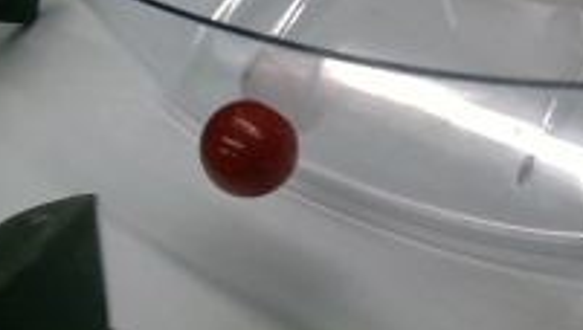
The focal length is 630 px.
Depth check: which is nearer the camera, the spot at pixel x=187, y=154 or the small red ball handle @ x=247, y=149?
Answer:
The small red ball handle @ x=247, y=149
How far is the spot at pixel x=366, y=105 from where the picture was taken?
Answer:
About 15.8 cm
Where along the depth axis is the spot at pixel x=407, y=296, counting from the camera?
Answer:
About 12.7 cm
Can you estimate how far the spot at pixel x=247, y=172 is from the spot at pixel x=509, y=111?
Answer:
About 7.0 cm
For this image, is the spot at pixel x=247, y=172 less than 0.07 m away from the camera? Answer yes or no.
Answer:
No
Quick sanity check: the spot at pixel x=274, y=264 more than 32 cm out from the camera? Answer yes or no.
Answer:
No
